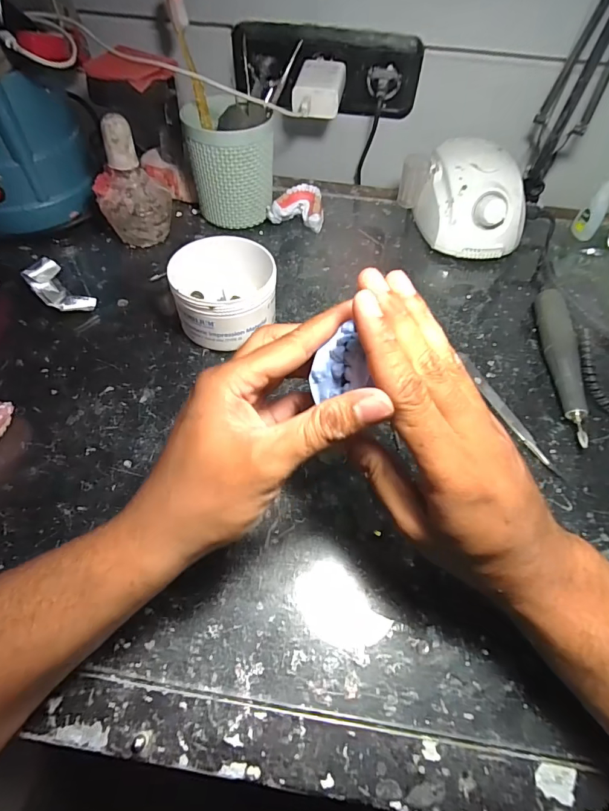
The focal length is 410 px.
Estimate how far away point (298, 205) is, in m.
0.490
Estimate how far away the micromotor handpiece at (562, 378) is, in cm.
37.3
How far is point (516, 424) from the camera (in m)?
0.354
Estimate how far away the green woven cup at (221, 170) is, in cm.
47.7
